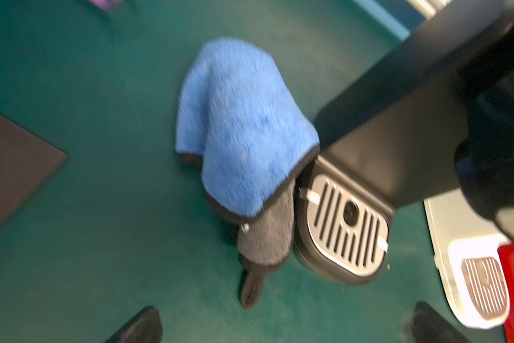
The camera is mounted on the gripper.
### Along the direction of approach, how far does the drip tray located at <348, 236> lie ahead of the tips? (in mm) Just the number.
109

### do i go right to grab the drip tray located at <348, 236>? Return a boolean.
true

